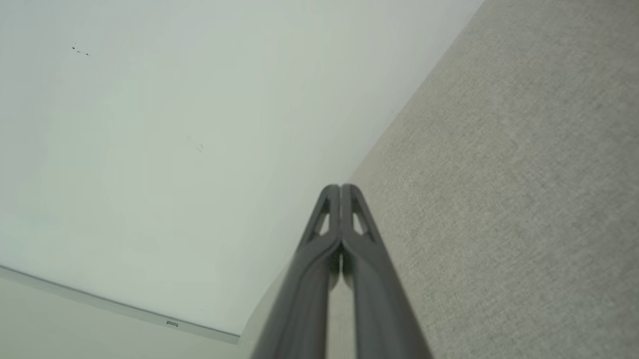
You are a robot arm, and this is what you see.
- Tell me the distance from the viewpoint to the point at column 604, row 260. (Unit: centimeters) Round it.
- The camera is 14 cm from the point at column 604, row 260.
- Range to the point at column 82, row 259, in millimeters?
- Roughly 962 mm from the viewpoint.
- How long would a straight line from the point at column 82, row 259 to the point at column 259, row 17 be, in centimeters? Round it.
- Just about 90 cm.
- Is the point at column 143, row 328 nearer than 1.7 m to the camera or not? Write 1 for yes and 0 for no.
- 1
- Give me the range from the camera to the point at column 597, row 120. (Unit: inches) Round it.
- Estimated at 6 in.
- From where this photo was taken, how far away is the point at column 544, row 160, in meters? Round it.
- Close to 0.18 m.
